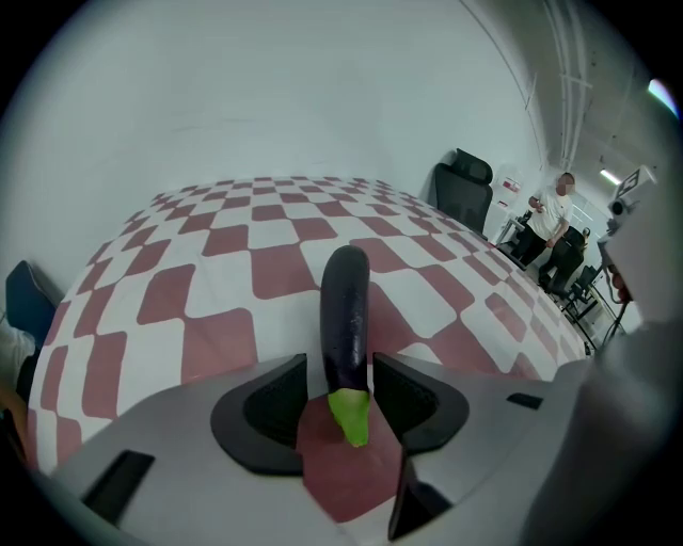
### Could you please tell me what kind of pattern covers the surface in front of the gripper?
A red and white checkered pattern.

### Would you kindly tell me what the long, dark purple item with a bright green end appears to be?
It appears to be an eggplant, possibly a toy one.

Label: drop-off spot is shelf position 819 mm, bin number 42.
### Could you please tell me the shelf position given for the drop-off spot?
The shelf position given for the drop-off spot is 819 mm.

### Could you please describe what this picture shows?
A gripper's dark fingers are on either side of an eggplant over a checkered tabletop, with an office chair and people in the background of a white-walled room.

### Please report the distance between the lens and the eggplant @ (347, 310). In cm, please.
~9.9cm

